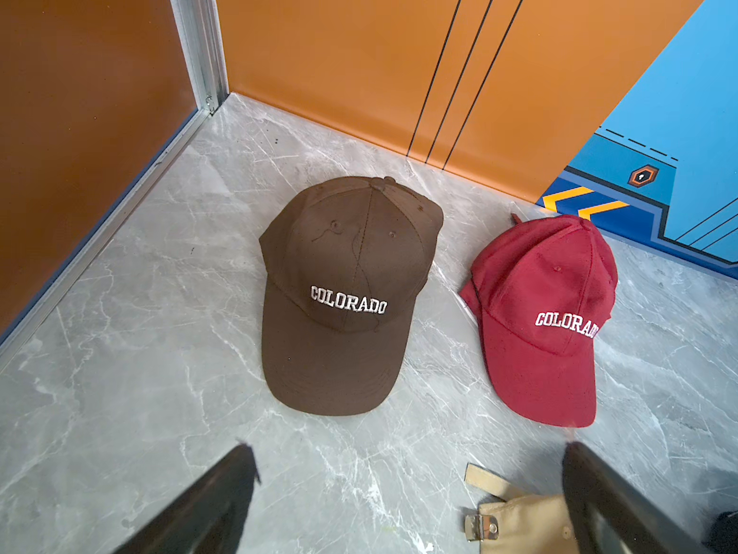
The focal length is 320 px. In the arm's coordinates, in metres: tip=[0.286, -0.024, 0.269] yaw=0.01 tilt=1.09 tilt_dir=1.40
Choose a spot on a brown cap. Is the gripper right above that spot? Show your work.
Brown cap: at (350, 240)
Where the gripper would land: (324, 494)
Error right in the picture ≈ -0.015 m (measured parallel to the ground, though from here the point appears right of the landing spot)
Error up in the picture ≈ 0.180 m
Picture right, in the arm's axes = (cos(yaw), sin(yaw)) = (cos(0.01), sin(0.01)) = (1.000, 0.010)
Picture up, in the arm's axes = (-sin(yaw), cos(yaw)) = (-0.010, 1.000)
Move = error right · picture right + error up · picture up = -0.015 · (1.000, 0.010) + 0.180 · (-0.010, 1.000) = (-0.017, 0.180) m
Goal = tip + move = (0.286, -0.024) + (-0.017, 0.180) = (0.269, 0.156) m
Length of the move = √((-0.017)² + 0.180²) = 0.181 m
Lined up (within 0.02 m)? 0.181 ≥ 0.02, so no
